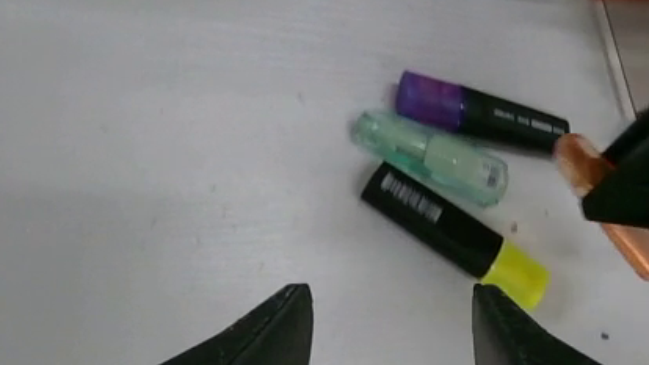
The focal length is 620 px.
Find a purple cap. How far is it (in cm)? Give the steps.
Position in the image: (430, 102)
Edge pixels: (396, 92), (461, 110)
Size in pixels = √((461 - 396)² + (110 - 92)²) = 67 px
Physical size ≈ 3.5 cm
Distance from the camera = focal length × physical size / size in pixels = 620 × 3.5 / 67 = 32.4 cm
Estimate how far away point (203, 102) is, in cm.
28.1
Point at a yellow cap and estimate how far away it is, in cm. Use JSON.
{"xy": [518, 274], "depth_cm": 31.0}
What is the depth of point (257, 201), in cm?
28.0
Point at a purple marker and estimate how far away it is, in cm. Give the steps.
Position in the image: (461, 110)
Edge pixels: (476, 137), (487, 94)
Size in pixels = √((487 - 476)² + (137 - 94)²) = 44 px
Physical size ≈ 2.4 cm
Distance from the camera = focal length × physical size / size in pixels = 620 × 2.4 / 44 = 33.8 cm
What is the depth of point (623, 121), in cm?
39.0
